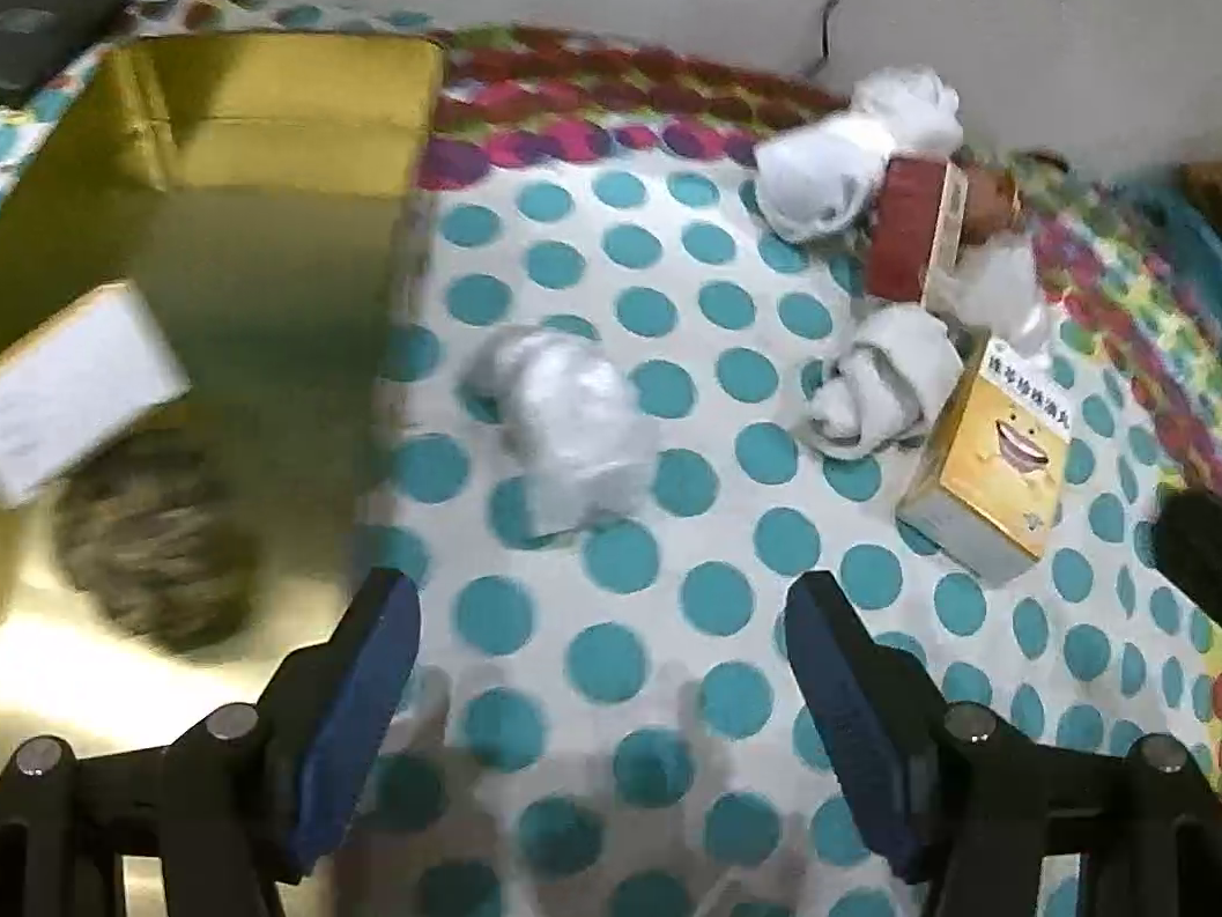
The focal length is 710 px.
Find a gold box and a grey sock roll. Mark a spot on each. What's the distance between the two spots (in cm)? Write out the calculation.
Gold box: at (67, 653), depth ≈ 15.9 cm
Grey sock roll: at (572, 435), depth ≈ 20.3 cm
Difference across the image ≈ 16.8 cm
Depth difference = 20.3 - 15.9 = 4.4 cm
Straight-line distance = sqrt(difference across the image^2 + depth difference^2) = sqrt(16.8^2 + 4.4^2) = 17.4 cm
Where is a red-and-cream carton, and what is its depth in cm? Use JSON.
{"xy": [918, 231], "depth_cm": 25.9}
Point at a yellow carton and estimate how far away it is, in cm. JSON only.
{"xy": [994, 481], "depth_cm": 22.3}
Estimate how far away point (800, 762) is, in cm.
19.0
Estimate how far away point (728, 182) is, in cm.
32.4
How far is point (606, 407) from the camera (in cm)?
21.1
